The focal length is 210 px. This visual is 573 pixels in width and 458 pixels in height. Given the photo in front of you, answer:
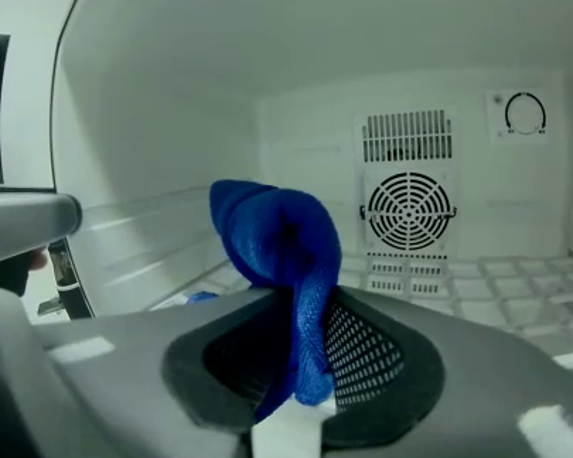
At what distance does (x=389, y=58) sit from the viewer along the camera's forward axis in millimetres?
130

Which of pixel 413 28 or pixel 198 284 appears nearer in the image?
pixel 413 28

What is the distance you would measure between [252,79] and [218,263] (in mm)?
188

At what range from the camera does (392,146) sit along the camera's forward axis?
0.184 m

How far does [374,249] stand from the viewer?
22.4 centimetres

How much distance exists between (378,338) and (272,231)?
0.198 ft

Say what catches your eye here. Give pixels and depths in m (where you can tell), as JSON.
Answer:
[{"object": "blue cloth", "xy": [278, 241], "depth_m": 0.098}, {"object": "white grid shelf", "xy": [504, 289]}, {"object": "round fan grille", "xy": [408, 208], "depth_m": 0.187}]

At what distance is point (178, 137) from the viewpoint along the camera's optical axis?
0.163m

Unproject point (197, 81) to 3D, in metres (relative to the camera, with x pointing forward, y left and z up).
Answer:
(0.151, 0.081, 0.123)

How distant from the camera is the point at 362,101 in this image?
0.180 metres

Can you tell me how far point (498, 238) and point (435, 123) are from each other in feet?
0.445

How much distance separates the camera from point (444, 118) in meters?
0.149

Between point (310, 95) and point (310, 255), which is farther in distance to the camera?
point (310, 95)

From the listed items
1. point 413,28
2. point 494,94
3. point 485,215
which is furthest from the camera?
point 485,215

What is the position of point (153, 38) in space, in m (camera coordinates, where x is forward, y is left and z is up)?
(0.086, 0.084, 0.106)

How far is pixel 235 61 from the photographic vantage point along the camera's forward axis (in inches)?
5.21

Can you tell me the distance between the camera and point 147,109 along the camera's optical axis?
0.134 metres

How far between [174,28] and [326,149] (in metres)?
0.176
